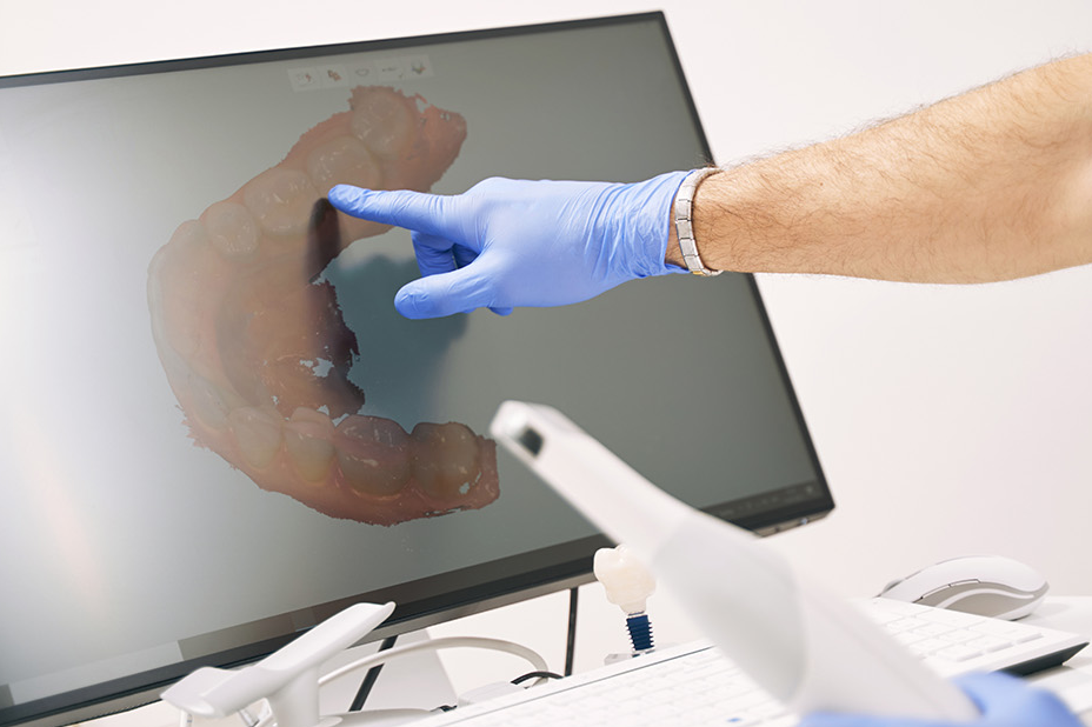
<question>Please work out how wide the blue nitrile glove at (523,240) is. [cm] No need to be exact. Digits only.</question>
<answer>8</answer>
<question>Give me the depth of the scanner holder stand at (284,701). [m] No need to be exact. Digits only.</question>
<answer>0.70</answer>
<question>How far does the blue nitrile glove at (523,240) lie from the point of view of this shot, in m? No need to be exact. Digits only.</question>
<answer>0.84</answer>
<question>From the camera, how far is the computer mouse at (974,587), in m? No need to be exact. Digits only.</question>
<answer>0.77</answer>
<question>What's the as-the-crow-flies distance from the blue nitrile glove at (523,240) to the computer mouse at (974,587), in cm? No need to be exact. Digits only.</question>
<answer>35</answer>
